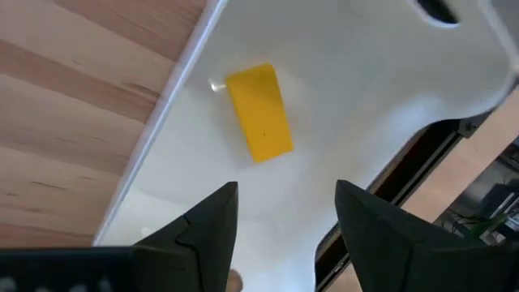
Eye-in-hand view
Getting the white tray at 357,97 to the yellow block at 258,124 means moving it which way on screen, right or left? Left.
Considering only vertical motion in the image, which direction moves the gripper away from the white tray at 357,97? Down.
